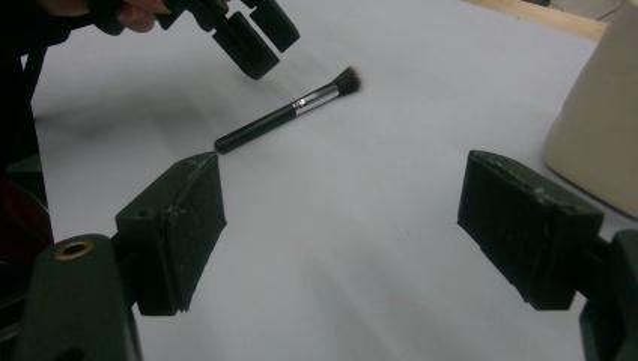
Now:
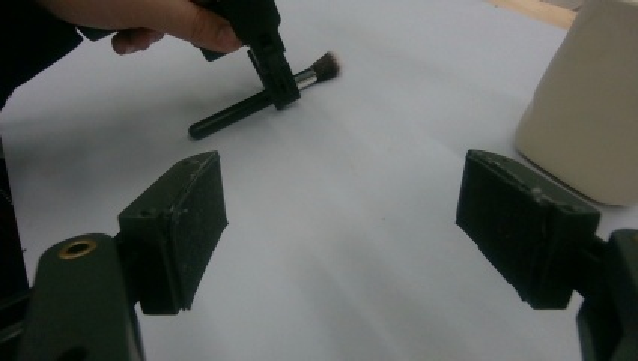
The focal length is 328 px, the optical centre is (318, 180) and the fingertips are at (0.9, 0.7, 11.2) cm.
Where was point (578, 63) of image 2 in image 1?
[611, 76]
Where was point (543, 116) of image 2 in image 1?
[574, 129]
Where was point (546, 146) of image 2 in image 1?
[577, 160]
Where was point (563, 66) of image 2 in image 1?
[594, 79]
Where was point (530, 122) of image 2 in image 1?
[559, 135]
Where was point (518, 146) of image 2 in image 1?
[546, 160]
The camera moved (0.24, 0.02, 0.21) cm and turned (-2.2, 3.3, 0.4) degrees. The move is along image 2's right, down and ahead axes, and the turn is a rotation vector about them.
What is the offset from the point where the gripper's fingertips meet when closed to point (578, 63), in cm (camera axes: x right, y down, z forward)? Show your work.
In image 1: (611, 76)
Lens distortion: small
With the camera's turn undone = (611, 76) rotated by (2.2, -3.3, -0.4) degrees = (581, 65)
Parallax in x = 581 − 578 = 3 px, too small to triangulate
Depth by eye ≈ 16.7 cm
Right of the camera ≈ 13.4 cm
Down from the camera ≈ -6.0 cm
Offset = (right, down, depth) − fingertips = (13.4, -6.0, 16.7) − (0.9, 0.7, 11.2) = (12.5, -6.7, 5.5) cm
Between the fingers? no
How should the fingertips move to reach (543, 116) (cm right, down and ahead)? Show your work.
In image 1: (574, 129)
Lens distortion: small
With the camera's turn undone = (574, 129) rotated by (2.2, -3.3, -0.4) degrees = (546, 117)
Parallax in x = 546 − 543 = 3 px, too small to triangulate
Depth by eye ≈ 19.6 cm
Right of the camera ≈ 13.6 cm
Down from the camera ≈ -3.8 cm
Offset = (right, down, depth) − fingertips = (13.6, -3.8, 19.6) − (0.9, 0.7, 11.2) = (12.7, -4.5, 8.4) cm
Between the fingers? no
